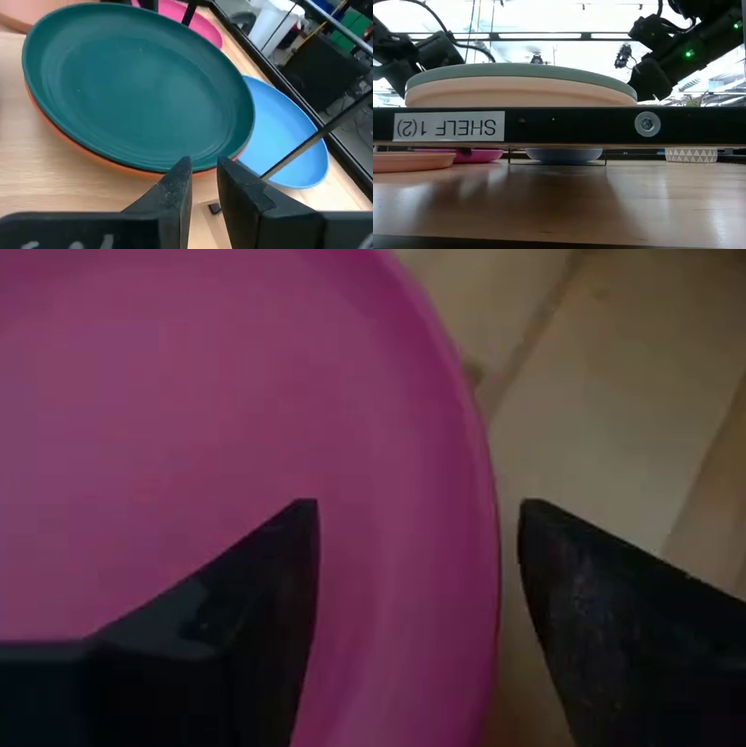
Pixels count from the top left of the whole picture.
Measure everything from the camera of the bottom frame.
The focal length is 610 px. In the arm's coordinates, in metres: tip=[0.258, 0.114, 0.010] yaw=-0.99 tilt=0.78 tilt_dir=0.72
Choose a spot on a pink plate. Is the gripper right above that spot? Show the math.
Pink plate: pixel (89, 403)
Spot straight below the gripper: (431, 540)
Offset right in the picture ≈ -0.079 m
Offset up in the picture ≈ 0.036 m
Picture right, in the arm's axes = (cos(yaw), sin(yaw)) = (cos(-0.99), sin(-0.99)) = (0.549, -0.836)
Picture up, in the arm's axes = (-sin(yaw), cos(yaw)) = (0.836, 0.549)
Move = offset right · picture right + offset up · picture up = -0.079 · (0.549, -0.836) + 0.036 · (0.836, 0.549) = (-0.013, 0.086) m
Target = tip + move = (0.258, 0.114) + (-0.013, 0.086) = (0.245, 0.200) m
Distance to move = √((-0.013)² + 0.086²) = 0.087 m
Lined up (within 0.02 m)? 0.087 ≥ 0.02, so no
